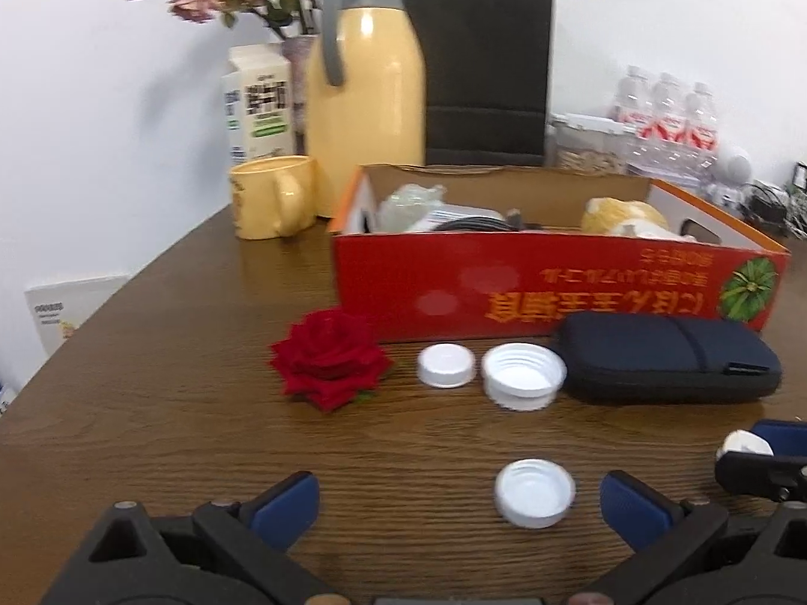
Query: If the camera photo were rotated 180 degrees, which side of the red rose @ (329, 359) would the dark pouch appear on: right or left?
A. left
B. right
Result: A
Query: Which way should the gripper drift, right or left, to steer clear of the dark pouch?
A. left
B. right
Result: A
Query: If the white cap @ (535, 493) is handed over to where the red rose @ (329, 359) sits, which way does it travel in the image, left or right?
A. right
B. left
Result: B
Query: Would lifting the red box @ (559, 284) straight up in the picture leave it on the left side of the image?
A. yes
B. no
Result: B
